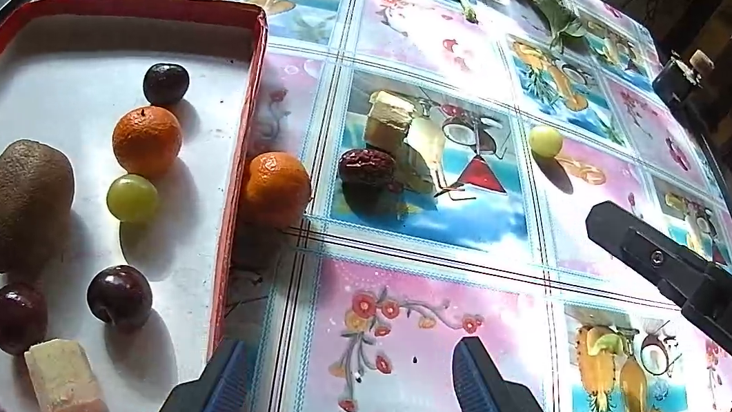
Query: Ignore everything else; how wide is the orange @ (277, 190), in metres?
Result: 0.030
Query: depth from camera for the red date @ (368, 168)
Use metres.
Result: 0.216
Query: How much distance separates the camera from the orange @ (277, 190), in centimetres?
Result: 18.0
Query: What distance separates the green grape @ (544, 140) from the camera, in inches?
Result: 10.7
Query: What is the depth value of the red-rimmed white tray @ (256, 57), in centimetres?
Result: 23.8
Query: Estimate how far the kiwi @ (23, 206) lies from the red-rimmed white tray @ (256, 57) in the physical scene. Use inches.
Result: 6.2
